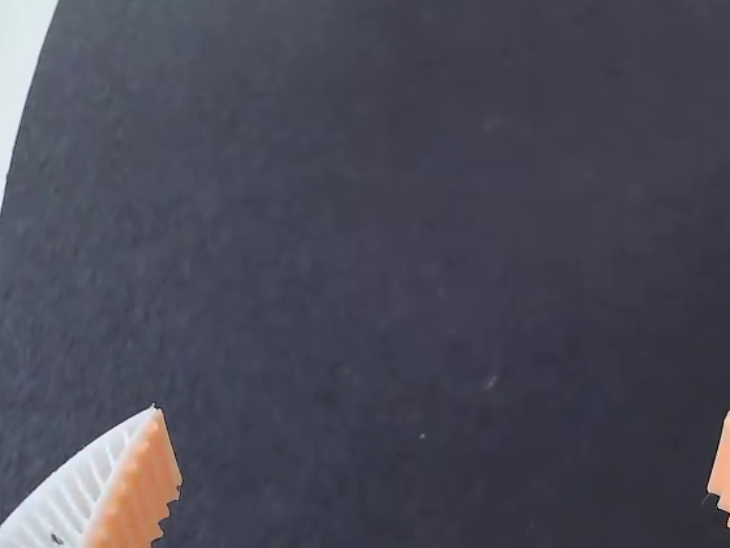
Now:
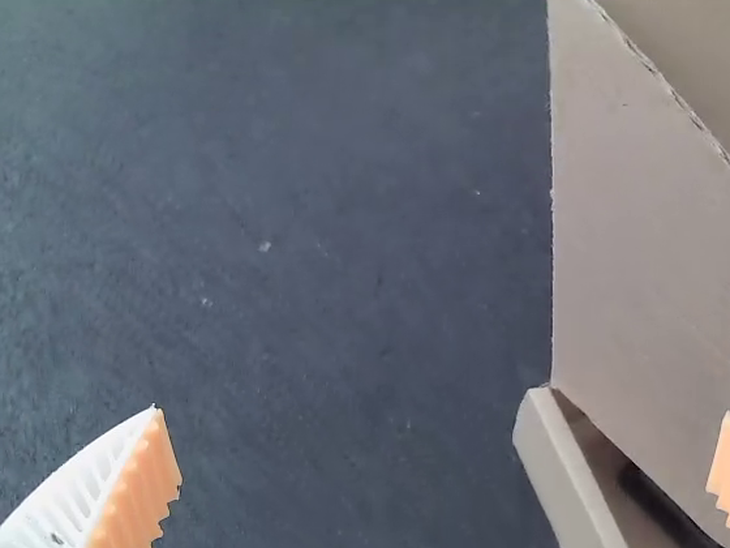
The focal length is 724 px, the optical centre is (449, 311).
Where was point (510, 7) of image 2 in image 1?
[719, 138]
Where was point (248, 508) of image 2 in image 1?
out of view
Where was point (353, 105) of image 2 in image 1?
[576, 235]
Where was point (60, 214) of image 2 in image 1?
[248, 319]
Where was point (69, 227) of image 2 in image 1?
[260, 335]
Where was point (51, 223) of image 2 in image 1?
[237, 327]
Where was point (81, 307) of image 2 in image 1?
[277, 425]
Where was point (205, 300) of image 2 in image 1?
[424, 433]
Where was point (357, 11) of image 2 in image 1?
[570, 129]
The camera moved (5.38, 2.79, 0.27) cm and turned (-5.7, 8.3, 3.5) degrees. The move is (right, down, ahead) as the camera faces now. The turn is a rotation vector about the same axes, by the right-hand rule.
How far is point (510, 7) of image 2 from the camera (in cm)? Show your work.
Match in image 1: (719, 138)
Lens distortion: too large to triangulate
Estimated depth ≈ 35.5 cm
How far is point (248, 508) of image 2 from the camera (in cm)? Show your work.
Match in image 1: out of view, so can't triangulate
Estimated depth ≈ 26.4 cm
